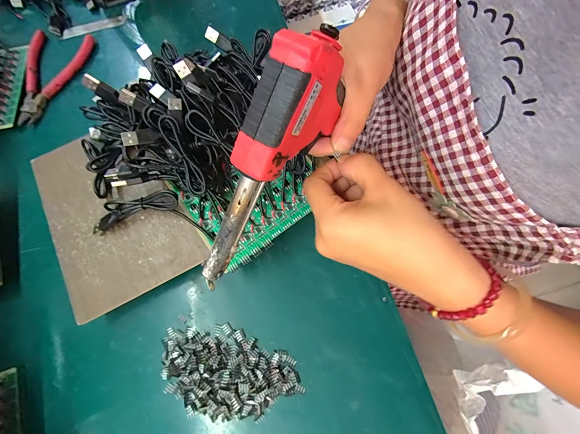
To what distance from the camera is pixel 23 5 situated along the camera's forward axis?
1.366 feet

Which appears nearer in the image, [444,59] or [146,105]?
[444,59]

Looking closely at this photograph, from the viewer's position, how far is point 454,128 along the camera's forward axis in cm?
19.4

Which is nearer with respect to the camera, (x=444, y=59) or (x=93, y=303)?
(x=444, y=59)

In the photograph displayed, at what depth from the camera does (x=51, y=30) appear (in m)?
0.394

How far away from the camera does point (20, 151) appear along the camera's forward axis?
0.352m

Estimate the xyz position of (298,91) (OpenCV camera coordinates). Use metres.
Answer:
(0.005, -0.067, 0.145)

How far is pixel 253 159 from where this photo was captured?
161mm

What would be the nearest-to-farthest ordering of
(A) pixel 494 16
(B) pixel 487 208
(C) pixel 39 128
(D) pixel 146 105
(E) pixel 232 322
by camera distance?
1. (A) pixel 494 16
2. (B) pixel 487 208
3. (D) pixel 146 105
4. (E) pixel 232 322
5. (C) pixel 39 128

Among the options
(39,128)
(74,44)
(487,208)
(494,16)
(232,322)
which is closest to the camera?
(494,16)

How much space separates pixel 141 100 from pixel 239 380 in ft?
0.940

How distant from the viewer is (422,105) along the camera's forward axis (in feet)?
0.700

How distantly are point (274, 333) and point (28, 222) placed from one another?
0.324 meters

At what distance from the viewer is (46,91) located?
36.5cm

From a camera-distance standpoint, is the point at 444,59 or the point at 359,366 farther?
the point at 359,366

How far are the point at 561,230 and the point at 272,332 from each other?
251mm

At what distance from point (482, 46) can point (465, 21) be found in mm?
20

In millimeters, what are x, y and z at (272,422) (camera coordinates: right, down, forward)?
(-17, 197, 270)

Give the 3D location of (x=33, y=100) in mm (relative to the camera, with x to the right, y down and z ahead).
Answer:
(-338, -155, 363)

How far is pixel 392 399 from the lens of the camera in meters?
0.264

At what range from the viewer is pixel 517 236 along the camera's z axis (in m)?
0.207

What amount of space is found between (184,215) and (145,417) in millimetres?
202

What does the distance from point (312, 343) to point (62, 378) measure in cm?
25.8
